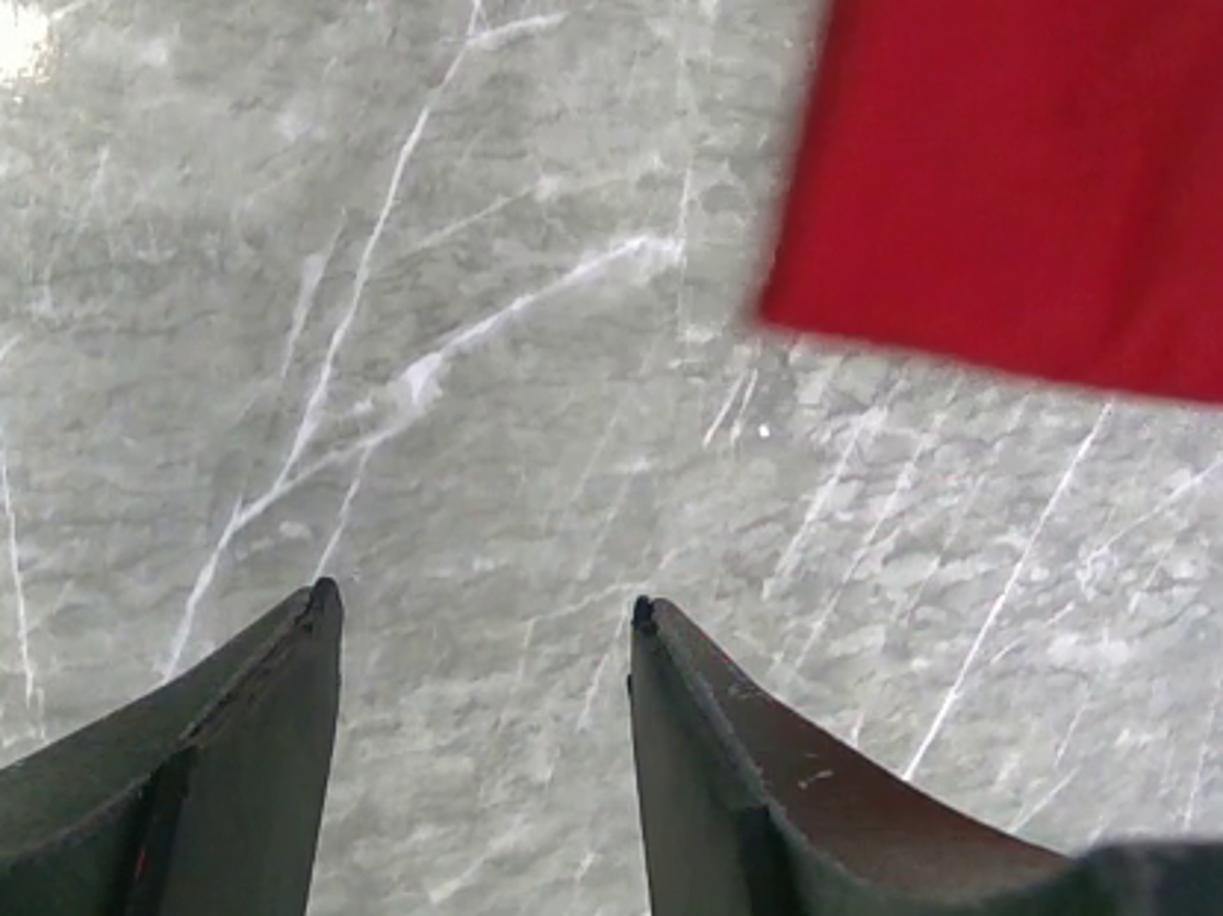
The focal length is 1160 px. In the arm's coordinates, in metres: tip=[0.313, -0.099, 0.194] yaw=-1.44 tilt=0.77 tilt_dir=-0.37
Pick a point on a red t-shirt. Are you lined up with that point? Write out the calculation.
Red t-shirt: pixel (1144, 98)
Spot straight below the gripper: (224, 405)
Error right in the picture ≈ 0.283 m
Error up in the picture ≈ 0.091 m
Picture right, in the arm's axes = (cos(yaw), sin(yaw)) = (cos(-1.44), sin(-1.44)) = (0.130, -0.991)
Picture up, in the arm's axes = (-sin(yaw), cos(yaw)) = (0.991, 0.130)
Move = error right · picture right + error up · picture up = 0.283 · (0.130, -0.991) + 0.091 · (0.991, 0.130) = (0.127, -0.269) m
Target = tip + move = (0.313, -0.099) + (0.127, -0.269) = (0.440, -0.368) m
Distance to move = √(0.127² + (-0.269)²) = 0.297 m
Lined up (within 0.02 m)? 0.297 ≥ 0.02, so no
